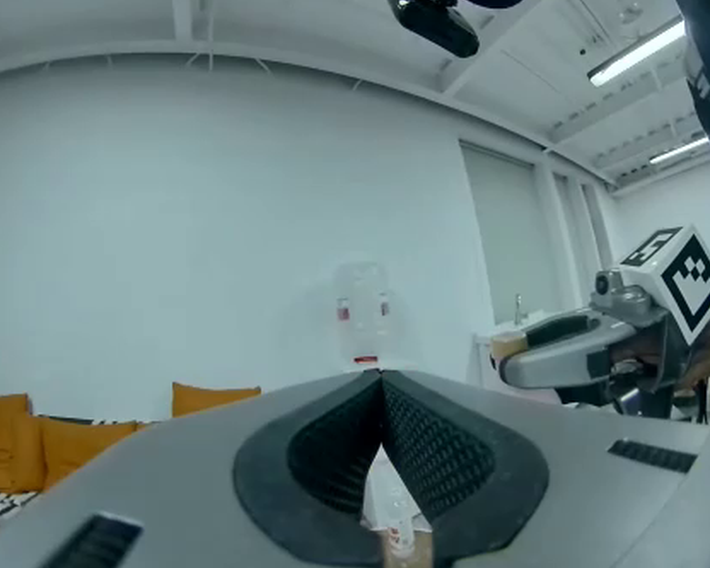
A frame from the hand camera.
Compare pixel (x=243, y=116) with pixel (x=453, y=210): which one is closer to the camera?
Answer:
pixel (x=243, y=116)
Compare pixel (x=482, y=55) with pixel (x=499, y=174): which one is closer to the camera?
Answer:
pixel (x=482, y=55)
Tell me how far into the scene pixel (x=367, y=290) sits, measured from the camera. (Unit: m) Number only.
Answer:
1.27
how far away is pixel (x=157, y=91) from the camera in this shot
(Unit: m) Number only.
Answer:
1.19
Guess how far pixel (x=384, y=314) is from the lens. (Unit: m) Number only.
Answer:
1.29
